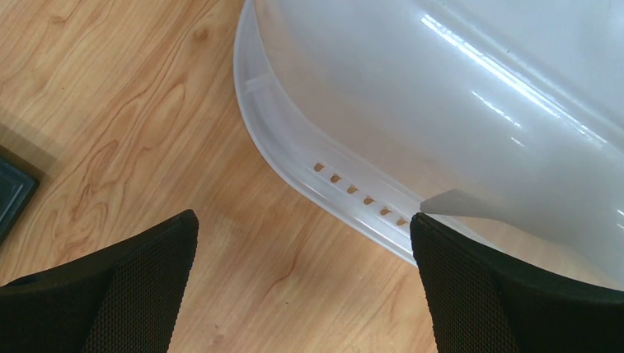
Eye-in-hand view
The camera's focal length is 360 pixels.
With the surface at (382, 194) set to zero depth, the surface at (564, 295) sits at -14 cm.
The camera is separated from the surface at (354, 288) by 22 cm.
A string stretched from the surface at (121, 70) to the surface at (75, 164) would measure 6 cm.
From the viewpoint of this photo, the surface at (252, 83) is 20 cm away.
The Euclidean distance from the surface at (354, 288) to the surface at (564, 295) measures 16 cm.
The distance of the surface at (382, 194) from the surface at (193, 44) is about 14 cm.
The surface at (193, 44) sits 21 cm from the camera.
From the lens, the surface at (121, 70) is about 20 cm away.
